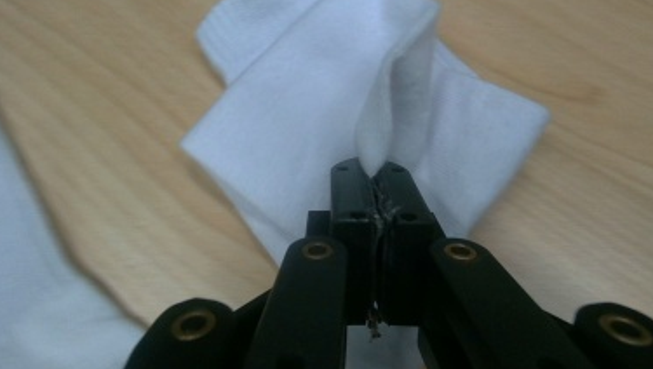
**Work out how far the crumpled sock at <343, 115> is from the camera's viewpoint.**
Approx. 11.6 cm

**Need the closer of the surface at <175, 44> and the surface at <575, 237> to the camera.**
The surface at <575, 237>

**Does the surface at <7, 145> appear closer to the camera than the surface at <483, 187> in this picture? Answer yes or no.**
No

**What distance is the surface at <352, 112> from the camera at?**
Approx. 11.6 cm

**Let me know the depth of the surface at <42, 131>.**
Approx. 13.1 cm

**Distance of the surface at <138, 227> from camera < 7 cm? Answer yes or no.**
No

